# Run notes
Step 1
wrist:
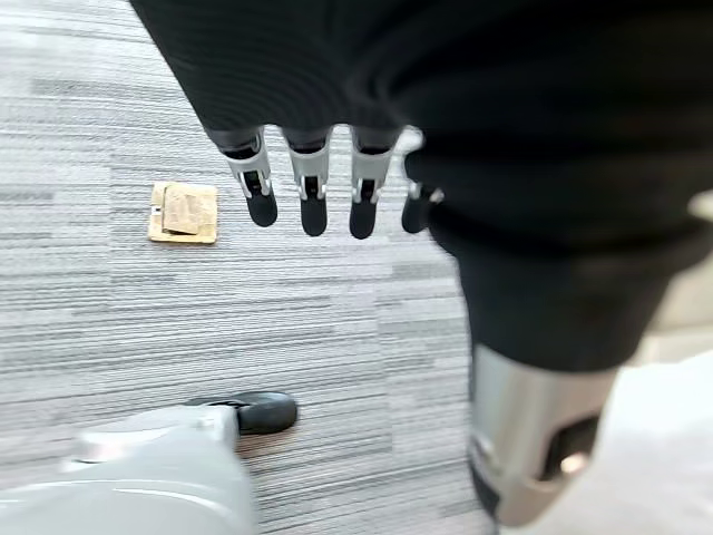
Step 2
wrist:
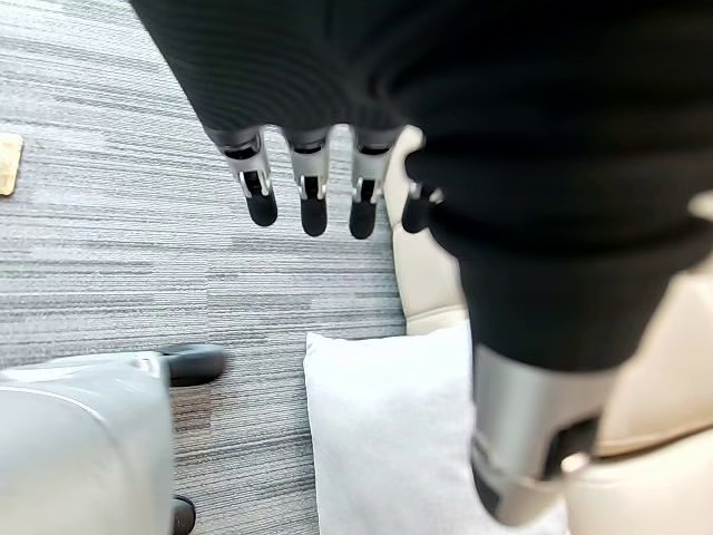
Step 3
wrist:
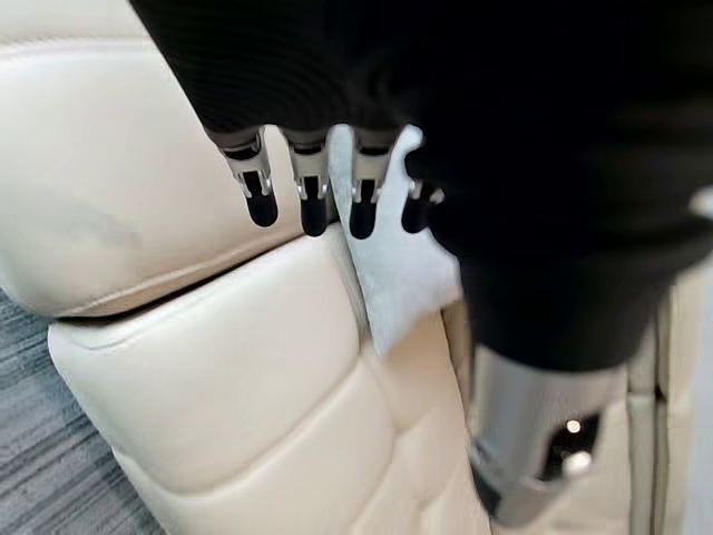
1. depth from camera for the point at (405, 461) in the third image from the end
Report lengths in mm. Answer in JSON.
{"answer_mm": 642}
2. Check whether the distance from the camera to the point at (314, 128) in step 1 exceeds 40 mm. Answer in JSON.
{"answer": true}
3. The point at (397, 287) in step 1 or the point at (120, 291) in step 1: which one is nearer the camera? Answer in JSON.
{"answer": "point at (120, 291) in step 1"}
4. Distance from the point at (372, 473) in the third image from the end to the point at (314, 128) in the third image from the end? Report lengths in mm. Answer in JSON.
{"answer_mm": 647}
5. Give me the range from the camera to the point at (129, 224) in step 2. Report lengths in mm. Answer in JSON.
{"answer_mm": 586}
